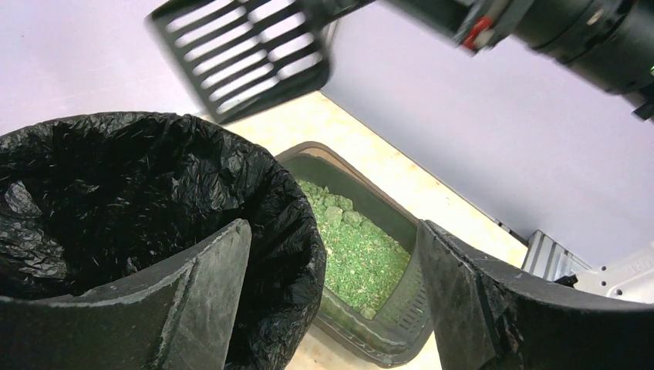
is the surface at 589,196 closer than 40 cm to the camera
No
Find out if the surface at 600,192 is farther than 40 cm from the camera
Yes
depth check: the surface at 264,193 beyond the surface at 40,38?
No
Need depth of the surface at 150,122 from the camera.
28.2 cm
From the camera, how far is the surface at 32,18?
42.3 cm
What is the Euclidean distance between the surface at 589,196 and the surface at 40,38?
100.1 cm
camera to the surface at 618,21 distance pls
19.8 cm
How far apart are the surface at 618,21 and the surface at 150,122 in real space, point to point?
34.1 cm
